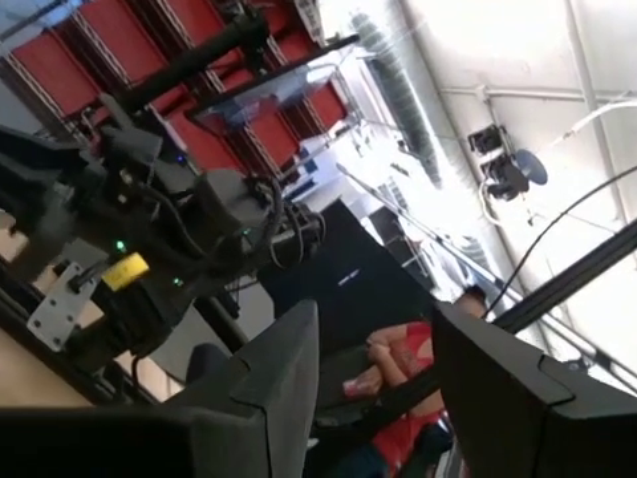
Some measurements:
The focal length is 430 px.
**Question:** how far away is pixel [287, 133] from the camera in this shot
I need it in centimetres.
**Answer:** 244.1

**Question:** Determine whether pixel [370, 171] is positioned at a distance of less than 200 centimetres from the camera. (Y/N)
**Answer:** N.

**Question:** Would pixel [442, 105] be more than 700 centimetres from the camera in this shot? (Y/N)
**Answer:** N.

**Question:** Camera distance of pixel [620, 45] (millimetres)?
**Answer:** 2160

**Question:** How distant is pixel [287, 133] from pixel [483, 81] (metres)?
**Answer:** 1.986

